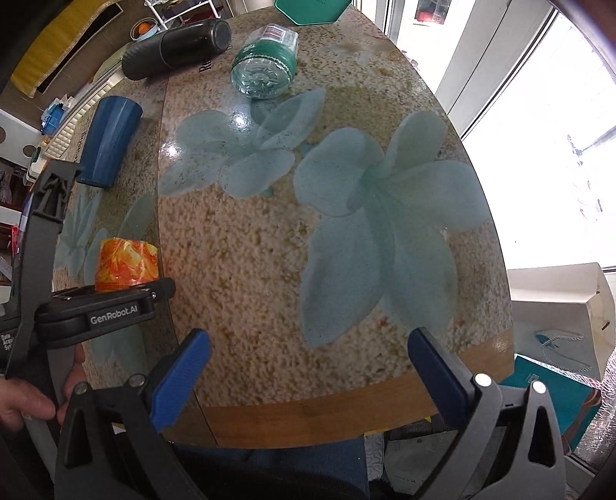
> Which is nearer in depth, point (144, 330) or point (481, 110)? Answer in JSON.
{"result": "point (144, 330)"}
> Which is nearer in depth, point (374, 427) or point (141, 290)? Answer in JSON.
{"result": "point (141, 290)"}
> Let me check the distance from point (141, 290) to point (206, 385). Report lengths in centimetres. Answer in JSON.
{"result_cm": 12.4}
> how far away is point (178, 222) from the camera in this shot
Report lengths in centimetres. Answer in JSON.
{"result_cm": 20.8}
> Estimate, in the real 3D scene, the distance from point (178, 222) to point (481, 110). Report lengths in centimetres. Answer in JSON.
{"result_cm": 69.8}
> please estimate depth for point (206, 385)
Report lengths in centimetres. Answer in JSON.
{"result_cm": 19.2}
> Judging from the image, how far is point (144, 330) from point (374, 427) (centimetres)? Answer in JSON.
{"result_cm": 25.5}
> Checking: how far is point (313, 212) from my camera right now (centimetres)? Answer in JSON.
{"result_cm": 19.5}
